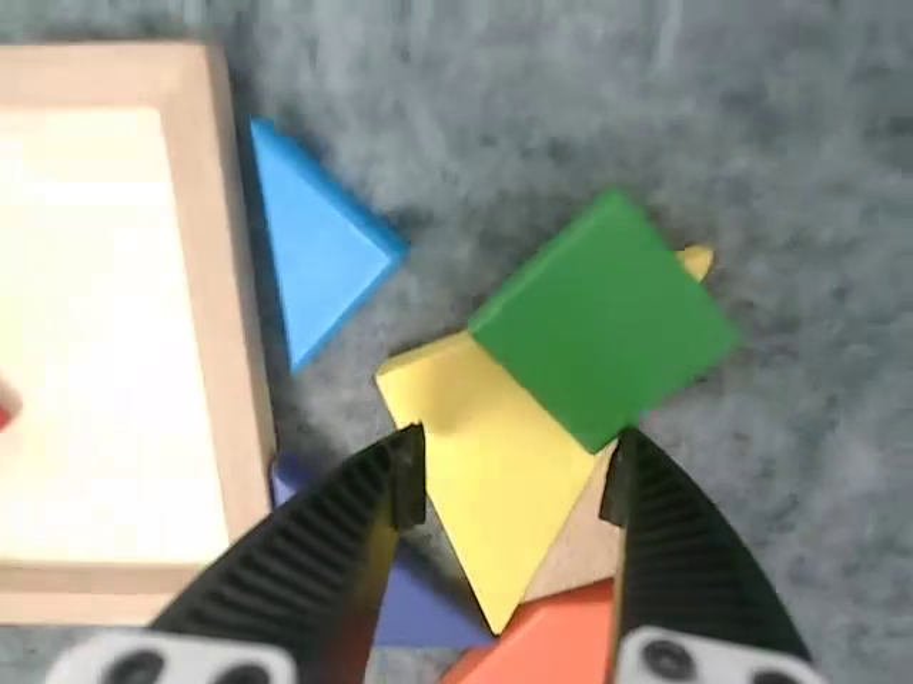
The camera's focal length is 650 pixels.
[request] Which of the yellow wooden triangle or the green wooden square survives longer if the picture is cropped upward from its bottom? Return JSON.
[reply] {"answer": "the green wooden square"}
[request] With pixel columns counted from the left edge, is the green wooden square's column minus the centre column negative or positive? Return JSON.
[reply] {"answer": "positive"}
[request] Which way should the green wooden square be pushed to move it toward the middle of the photo, left or right? Return JSON.
[reply] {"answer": "left"}
